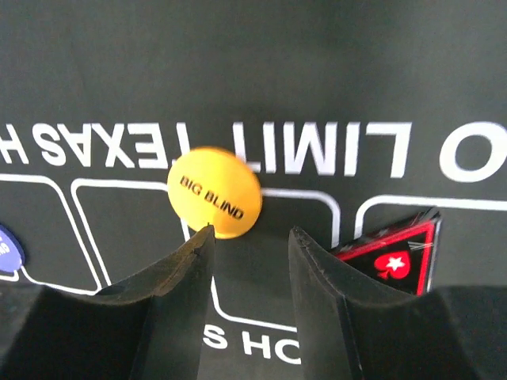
Do you know how wide the yellow disc located at (214, 188) is? Tell me briefly.
I'd say 0.047 m.
How far is the yellow disc located at (214, 188) from where the picture was taken? Tell me briefly.
It's about 0.147 m away.
